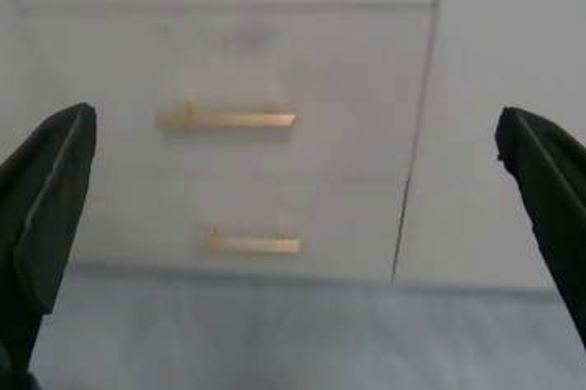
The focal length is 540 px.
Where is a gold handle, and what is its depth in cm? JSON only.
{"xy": [283, 244], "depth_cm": 74.7}
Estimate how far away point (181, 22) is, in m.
0.53
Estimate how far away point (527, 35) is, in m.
0.50
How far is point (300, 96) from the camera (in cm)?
57.6
